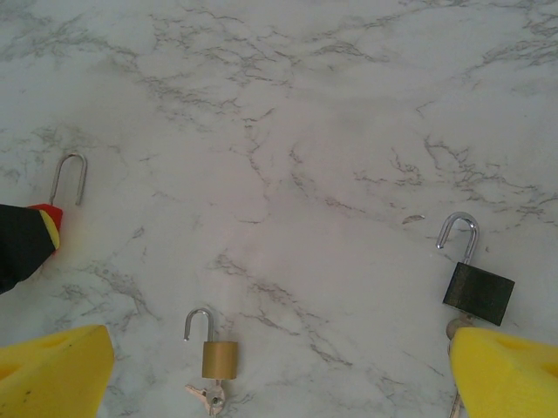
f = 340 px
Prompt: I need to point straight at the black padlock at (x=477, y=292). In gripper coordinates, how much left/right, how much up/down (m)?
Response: 0.117 m right and 0.057 m down

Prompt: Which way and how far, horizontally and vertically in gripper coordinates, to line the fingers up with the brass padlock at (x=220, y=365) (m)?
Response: 0.042 m left and 0.123 m down

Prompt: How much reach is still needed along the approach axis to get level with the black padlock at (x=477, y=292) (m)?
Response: 0.097 m

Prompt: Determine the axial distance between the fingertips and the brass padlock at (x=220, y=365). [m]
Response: 0.100 m

